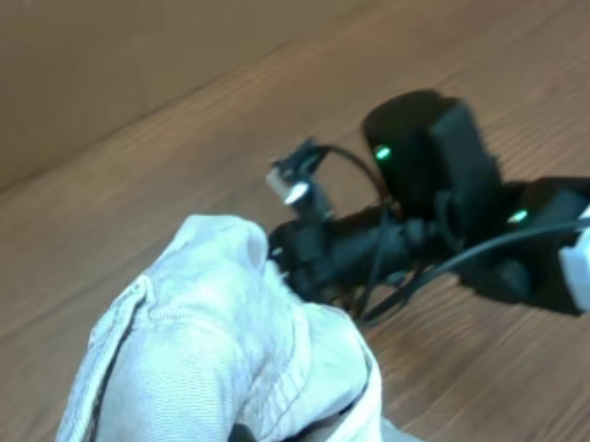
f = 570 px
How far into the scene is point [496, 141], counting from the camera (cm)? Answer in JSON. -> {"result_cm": 75.1}
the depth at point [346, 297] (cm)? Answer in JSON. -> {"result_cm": 44.2}
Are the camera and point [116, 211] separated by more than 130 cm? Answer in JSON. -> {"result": false}
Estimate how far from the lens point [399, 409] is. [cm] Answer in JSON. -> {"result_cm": 56.7}
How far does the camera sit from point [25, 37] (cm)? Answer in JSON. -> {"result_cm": 49.3}
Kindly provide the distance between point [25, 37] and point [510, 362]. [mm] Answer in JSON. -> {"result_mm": 565}
